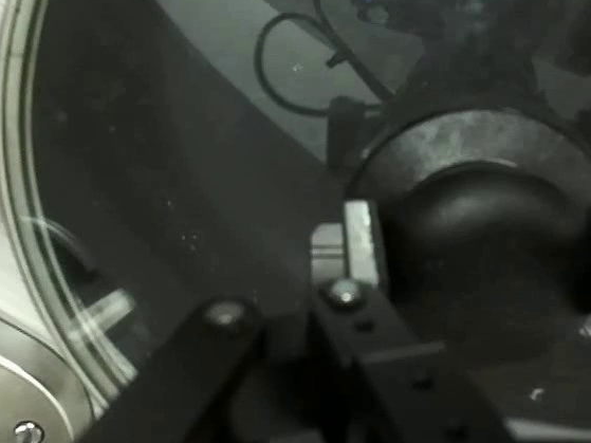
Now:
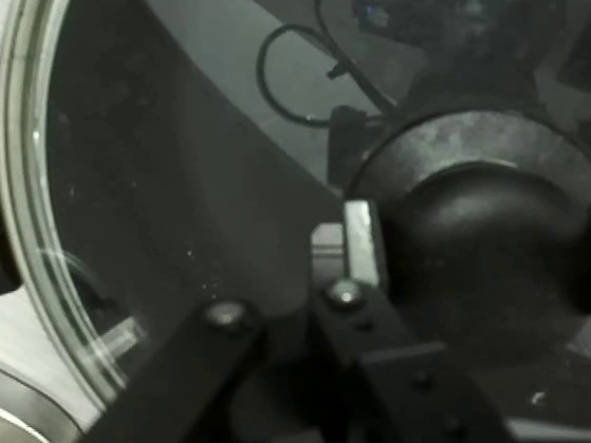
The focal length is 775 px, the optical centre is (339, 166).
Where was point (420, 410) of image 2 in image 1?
on the gripper
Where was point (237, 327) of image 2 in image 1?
on the gripper
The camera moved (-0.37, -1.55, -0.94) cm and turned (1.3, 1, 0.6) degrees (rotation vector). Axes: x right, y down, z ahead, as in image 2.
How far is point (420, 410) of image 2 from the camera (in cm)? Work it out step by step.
Match in image 1: it moves with the camera, so can't triangulate
Depth ≈ 9.2 cm
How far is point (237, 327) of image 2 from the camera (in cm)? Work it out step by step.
Match in image 1: it moves with the camera, so can't triangulate
Depth ≈ 11.4 cm
